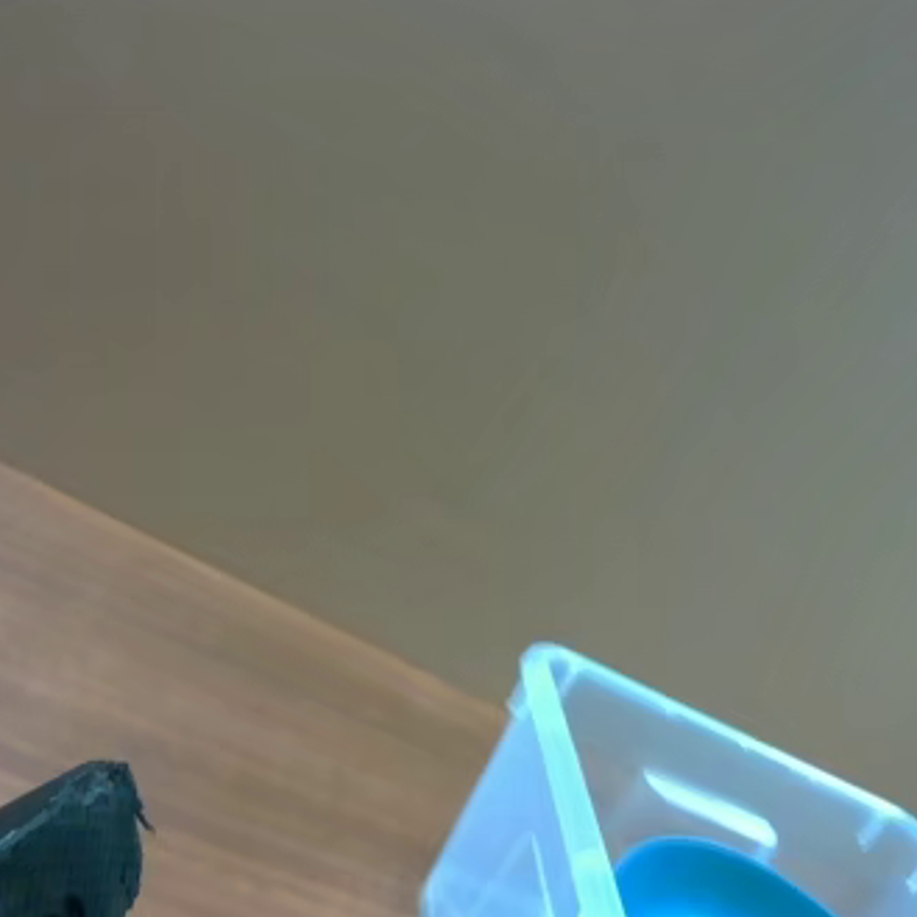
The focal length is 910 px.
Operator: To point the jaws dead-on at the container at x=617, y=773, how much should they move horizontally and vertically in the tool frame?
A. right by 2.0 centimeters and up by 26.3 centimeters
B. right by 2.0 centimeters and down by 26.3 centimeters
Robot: B. right by 2.0 centimeters and down by 26.3 centimeters
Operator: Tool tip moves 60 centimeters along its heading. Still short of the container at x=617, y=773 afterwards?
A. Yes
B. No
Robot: B. No
